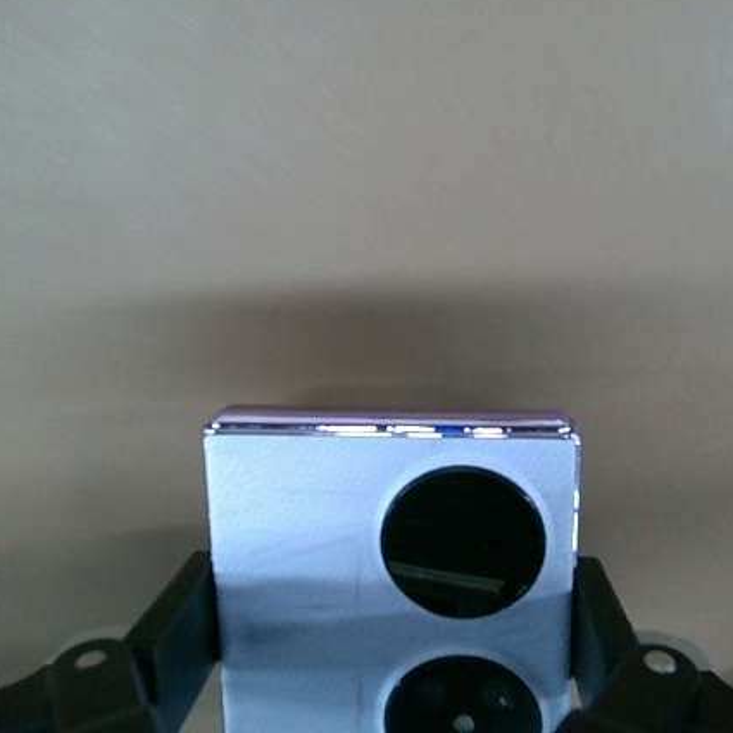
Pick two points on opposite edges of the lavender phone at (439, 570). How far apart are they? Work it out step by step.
Real size: about 7.0 cm
Endpoints: (214, 570), (573, 570)
Apparent size = 573 - 214 = 359 px
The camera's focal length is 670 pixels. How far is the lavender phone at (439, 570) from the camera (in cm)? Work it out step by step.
Depth = focal length * real size / apparent size = 670 * 7.0 / 359 = 13.1 cm
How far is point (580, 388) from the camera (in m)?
0.202
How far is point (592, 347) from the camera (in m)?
0.201
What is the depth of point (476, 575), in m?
0.128
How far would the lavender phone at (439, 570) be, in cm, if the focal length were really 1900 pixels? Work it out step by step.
Depth = focal length * real size / apparent size = 1900 * 7.0 / 359 = 37.0 cm
